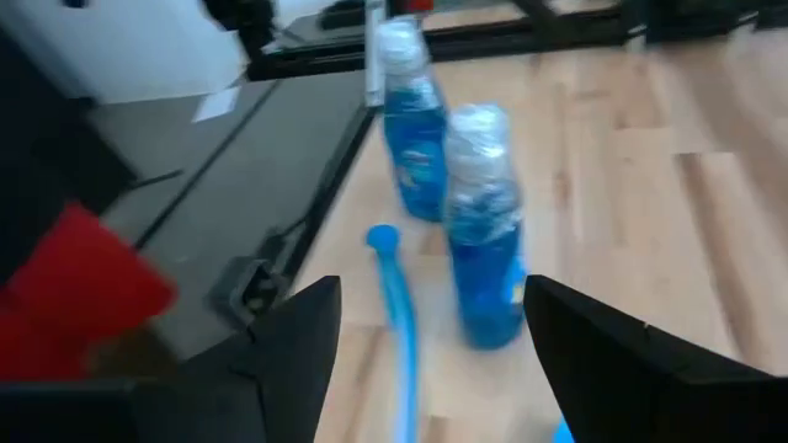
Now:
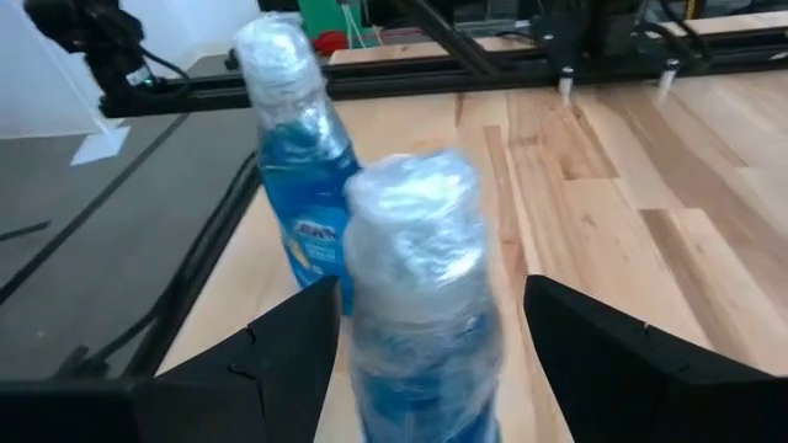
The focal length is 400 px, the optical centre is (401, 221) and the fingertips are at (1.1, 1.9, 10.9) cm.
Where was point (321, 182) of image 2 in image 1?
[423, 124]
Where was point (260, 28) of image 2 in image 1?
[389, 27]
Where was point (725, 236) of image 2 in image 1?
[748, 175]
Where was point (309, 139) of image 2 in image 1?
[417, 96]
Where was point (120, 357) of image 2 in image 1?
[291, 241]
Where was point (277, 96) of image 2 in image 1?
[399, 69]
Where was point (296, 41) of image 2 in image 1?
[412, 34]
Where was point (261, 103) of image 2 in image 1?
[389, 74]
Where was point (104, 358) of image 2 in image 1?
[283, 238]
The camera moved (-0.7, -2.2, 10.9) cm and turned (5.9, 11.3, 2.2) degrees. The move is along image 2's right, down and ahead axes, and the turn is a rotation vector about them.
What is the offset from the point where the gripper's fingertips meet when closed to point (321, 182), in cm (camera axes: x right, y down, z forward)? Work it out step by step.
In image 1: (423, 124)
Lens distortion: small
Corrected for the turn = (423, 124) rotated by (-5.9, -11.3, -2.2) degrees = (341, 167)
Disparity in x = 341 - 321 = 20 px
Pixels from centre = 341 - 401 = -60 px
Depth = (focal length * move right - pixels from centre * move ahead) / disparity = (400 * (-0.7) - (-60) * 10.9) / 20 = (-280 - (-654)) / 20 = 374 / 20 = 18.7 cm
Right of the camera = (x - centre x) * depth / focal length = (321 - 401) * 18.7 / 400 = -3.7 cm
Down from the camera = (y - centre y) * depth / focal length = (182 - 221) * 18.7 / 400 = -1.8 cm
Offset = (right, down, depth) - fingertips = (-3.7, -1.8, 18.7) - (1.1, 1.9, 10.9) = (-4.8, -3.7, 7.8) cm
If I closed now, would that point be between the fingertips? no
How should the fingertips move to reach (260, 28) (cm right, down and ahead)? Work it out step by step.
In image 1: (389, 27)
Lens distortion: small
Corrected for the turn = (389, 27) rotated by (-5.9, -11.3, -2.2) degrees = (304, 73)
Disparity in y = 73 - 28 = 45 px
Pixels from centre = 73 - 221 = -148 px
Depth = (focal length * move down - pixels from centre * move ahead) / disparity = (400 * (-2.2) - (-148) * 10.9) / 45 = (-880 - (-1613.2)) / 45 = 733.2 / 45 = 16.3 cm
Right of the camera = (x - centre x) * depth / focal length = (260 - 401) * 16.3 / 400 = -5.7 cm
Down from the camera = (y - centre y) * depth / focal length = (28 - 221) * 16.3 / 400 = -7.9 cm
Offset = (right, down, depth) - fingertips = (-5.7, -7.9, 16.3) - (1.1, 1.9, 10.9) = (-6.8, -9.8, 5.4) cm
If I closed now, would that point be between the fingertips? no
